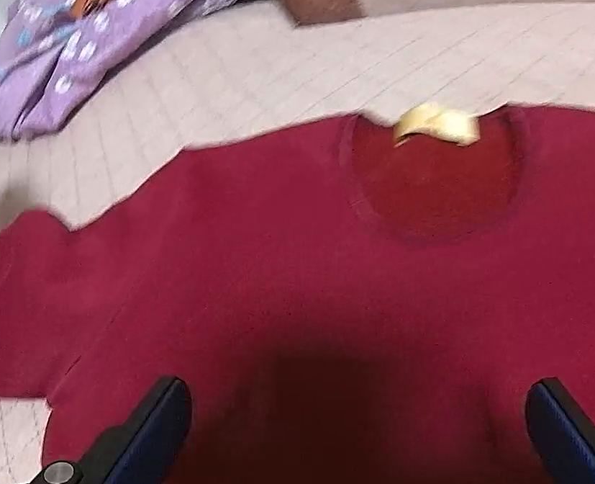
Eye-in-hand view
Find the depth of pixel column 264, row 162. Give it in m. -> 0.27
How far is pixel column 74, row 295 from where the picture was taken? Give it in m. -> 0.24
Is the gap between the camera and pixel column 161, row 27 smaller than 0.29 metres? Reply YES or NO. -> NO.
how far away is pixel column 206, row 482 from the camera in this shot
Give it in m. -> 0.17
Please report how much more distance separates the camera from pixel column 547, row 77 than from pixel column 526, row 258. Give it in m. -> 0.07
